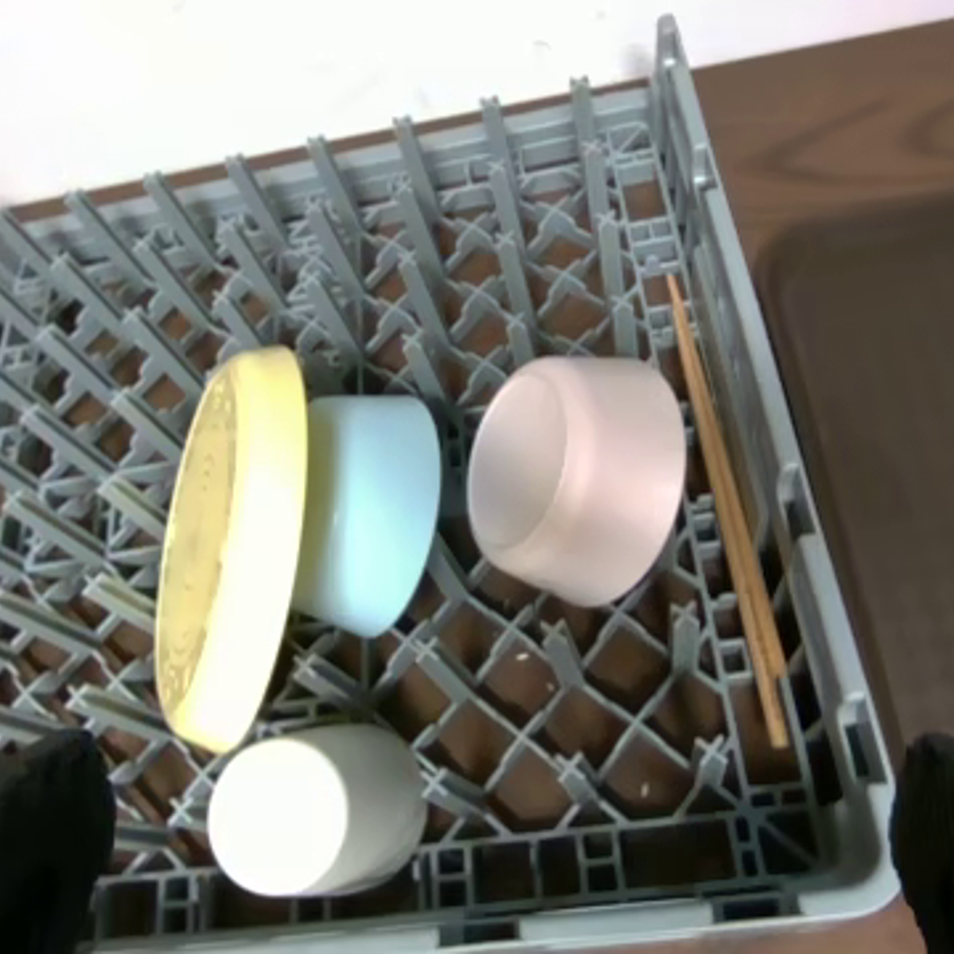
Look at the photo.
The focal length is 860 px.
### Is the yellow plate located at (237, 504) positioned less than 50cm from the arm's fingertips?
Yep.

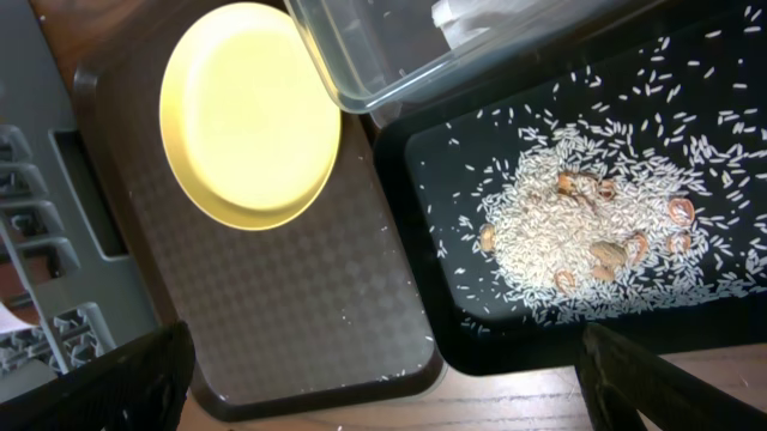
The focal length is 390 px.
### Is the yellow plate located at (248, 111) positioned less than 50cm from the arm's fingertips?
Yep.

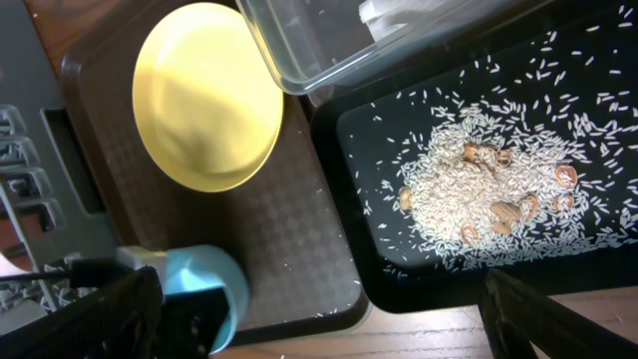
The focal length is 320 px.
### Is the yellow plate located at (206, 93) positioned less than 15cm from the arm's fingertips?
Nope.

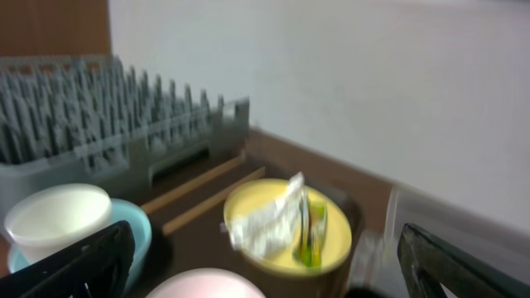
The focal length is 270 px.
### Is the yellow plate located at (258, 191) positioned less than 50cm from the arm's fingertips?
Yep.

